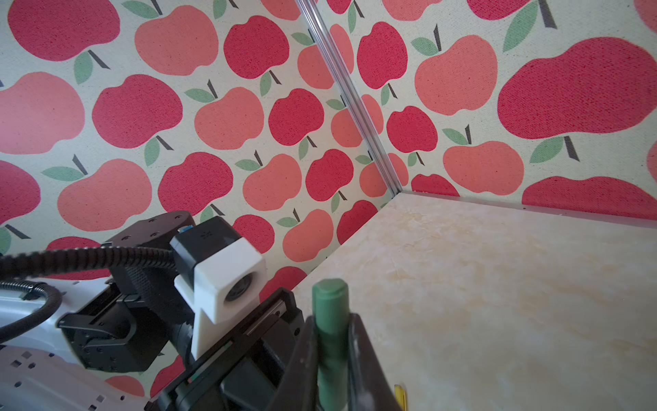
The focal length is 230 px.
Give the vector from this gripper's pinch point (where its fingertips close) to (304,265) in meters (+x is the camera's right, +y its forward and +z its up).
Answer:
(-0.090, 0.676, -0.170)

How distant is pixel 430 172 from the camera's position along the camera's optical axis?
69.3cm

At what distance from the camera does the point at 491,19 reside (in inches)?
15.10

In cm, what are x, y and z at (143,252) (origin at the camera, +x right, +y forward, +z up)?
(-10.7, 13.1, -3.1)

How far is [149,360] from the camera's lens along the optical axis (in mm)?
211

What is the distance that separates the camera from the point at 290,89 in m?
0.70

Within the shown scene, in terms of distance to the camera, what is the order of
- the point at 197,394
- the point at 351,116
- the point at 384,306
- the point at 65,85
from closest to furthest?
the point at 197,394
the point at 384,306
the point at 65,85
the point at 351,116

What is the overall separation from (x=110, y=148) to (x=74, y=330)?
503 millimetres

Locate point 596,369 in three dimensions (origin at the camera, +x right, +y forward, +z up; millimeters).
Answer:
(285, 248, -176)

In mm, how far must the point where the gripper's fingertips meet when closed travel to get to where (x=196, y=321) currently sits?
90

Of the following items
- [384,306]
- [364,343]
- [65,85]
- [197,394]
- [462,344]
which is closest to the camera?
[364,343]

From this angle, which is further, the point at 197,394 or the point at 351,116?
the point at 351,116

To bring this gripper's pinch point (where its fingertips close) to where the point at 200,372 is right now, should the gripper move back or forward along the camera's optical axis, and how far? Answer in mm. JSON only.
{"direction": "forward", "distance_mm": 50}

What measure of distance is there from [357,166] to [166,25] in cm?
63.4

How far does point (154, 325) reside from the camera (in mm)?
218

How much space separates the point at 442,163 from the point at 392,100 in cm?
21.7

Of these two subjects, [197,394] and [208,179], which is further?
[208,179]

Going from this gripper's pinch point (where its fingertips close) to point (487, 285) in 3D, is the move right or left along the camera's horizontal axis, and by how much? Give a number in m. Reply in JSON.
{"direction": "right", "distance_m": 0.261}

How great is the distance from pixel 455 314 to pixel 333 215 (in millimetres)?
480

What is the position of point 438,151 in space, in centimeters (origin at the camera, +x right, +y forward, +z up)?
(29.0, 62.6, 11.0)

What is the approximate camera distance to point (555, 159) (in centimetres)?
41.4

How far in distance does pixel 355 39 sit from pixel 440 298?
2.078 feet

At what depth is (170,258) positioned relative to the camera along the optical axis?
14.1cm

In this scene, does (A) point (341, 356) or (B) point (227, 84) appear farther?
(B) point (227, 84)

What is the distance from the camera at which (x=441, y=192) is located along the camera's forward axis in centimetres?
70.0

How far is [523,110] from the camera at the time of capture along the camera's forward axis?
0.41 meters

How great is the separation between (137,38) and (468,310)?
0.87m
